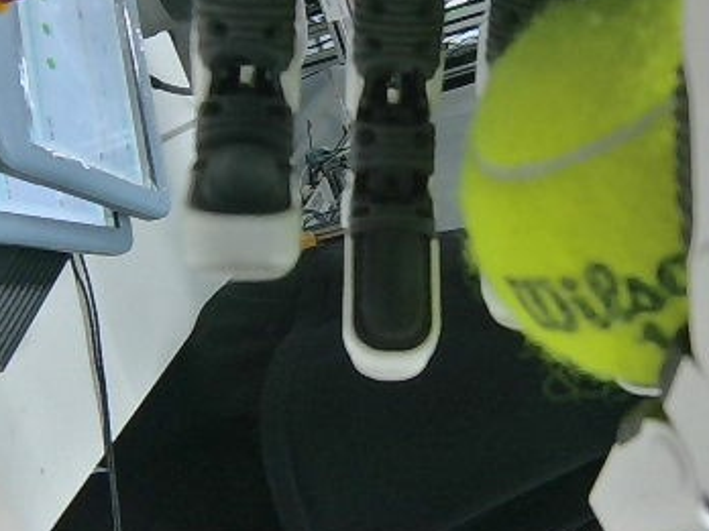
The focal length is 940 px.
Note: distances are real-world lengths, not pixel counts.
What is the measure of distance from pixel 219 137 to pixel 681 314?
3.74 inches

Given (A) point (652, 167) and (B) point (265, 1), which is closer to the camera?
(A) point (652, 167)

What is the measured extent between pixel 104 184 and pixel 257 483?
1.231 feet

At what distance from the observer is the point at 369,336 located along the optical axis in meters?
0.190

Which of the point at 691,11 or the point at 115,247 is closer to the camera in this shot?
the point at 691,11

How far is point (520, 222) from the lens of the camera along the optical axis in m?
0.114

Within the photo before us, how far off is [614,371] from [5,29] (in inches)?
21.67

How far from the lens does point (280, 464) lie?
0.911 meters

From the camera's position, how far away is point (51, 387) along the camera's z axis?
74.7cm

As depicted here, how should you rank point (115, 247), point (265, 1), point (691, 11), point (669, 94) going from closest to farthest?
point (691, 11)
point (669, 94)
point (265, 1)
point (115, 247)

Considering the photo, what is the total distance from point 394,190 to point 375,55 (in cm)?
2.7

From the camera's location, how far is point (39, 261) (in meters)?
0.712

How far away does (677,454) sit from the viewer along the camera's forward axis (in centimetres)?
10.6

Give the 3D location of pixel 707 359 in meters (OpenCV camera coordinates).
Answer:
(0.034, 0.009, 0.090)

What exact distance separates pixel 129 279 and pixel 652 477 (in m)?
0.803

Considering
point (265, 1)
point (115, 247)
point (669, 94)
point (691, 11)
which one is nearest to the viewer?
point (691, 11)

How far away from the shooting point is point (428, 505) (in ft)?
2.950

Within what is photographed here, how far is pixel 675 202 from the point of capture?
0.103 meters

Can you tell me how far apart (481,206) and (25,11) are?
56.4 centimetres

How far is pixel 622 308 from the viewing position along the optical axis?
11.0 centimetres

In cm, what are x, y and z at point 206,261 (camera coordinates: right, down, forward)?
(-2.7, -0.1, 17.6)

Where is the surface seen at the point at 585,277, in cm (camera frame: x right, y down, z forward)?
(2.8, 0.1, 11.1)

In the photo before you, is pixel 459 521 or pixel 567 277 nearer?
pixel 567 277
